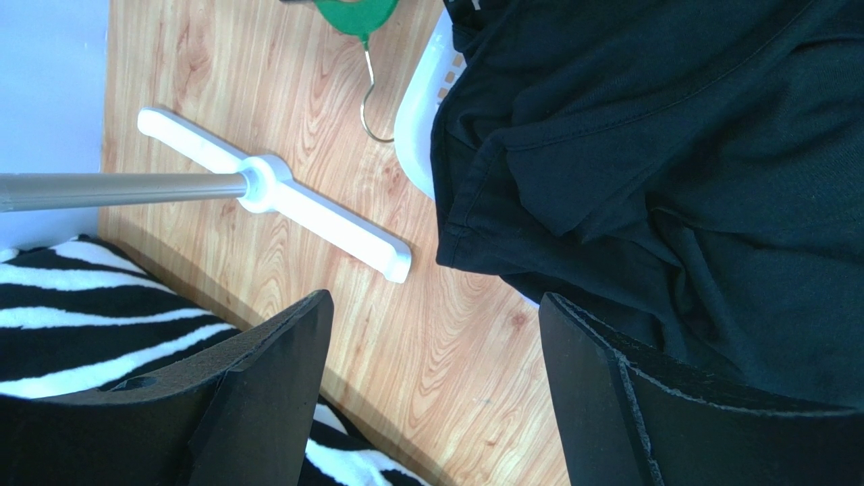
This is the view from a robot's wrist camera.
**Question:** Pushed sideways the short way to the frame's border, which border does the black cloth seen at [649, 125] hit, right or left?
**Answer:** right

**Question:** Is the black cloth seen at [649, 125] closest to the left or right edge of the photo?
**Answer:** right

